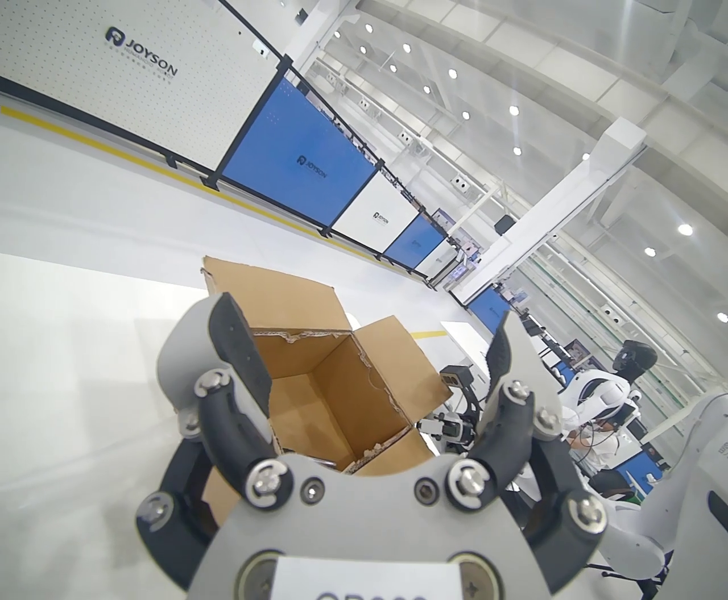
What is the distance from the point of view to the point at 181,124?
1809mm

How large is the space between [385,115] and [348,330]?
692.4cm

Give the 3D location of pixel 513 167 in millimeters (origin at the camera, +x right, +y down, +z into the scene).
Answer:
(3140, -2888, 5792)

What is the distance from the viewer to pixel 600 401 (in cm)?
145.4

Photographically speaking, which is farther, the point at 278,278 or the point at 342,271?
the point at 342,271

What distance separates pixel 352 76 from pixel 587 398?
7501mm

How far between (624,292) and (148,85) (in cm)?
797.4

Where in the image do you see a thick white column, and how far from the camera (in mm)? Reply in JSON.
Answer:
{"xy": [551, 209], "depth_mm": 4372}

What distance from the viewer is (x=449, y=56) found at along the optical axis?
4.96 metres

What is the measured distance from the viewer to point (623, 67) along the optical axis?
10.664ft

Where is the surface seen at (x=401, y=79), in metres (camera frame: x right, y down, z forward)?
(0.719, -5.063, 6.024)

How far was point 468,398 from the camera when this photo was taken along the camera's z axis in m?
0.53

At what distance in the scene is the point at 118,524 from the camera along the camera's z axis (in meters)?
0.27

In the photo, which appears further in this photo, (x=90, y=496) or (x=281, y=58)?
(x=281, y=58)

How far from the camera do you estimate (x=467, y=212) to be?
6.06m

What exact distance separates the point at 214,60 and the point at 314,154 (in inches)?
41.21

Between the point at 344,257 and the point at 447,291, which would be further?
the point at 447,291

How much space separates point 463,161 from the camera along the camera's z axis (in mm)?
6198
